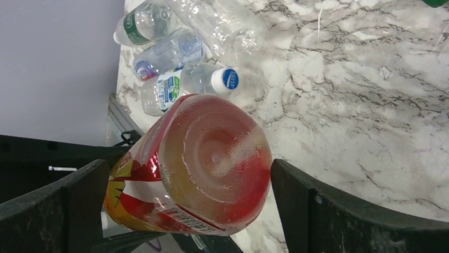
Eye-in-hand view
In a re-render with exponential distance fog, which would show stronger contrast, the white-capped bottle seen at (199, 78) or the barcode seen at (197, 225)? Answer in JSON. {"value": "the barcode"}
If the photo is cropped starting at the upper edge, would the barcode be removed before the white-capped bottle seen at (199, 78)? Answer in JSON. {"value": "no"}
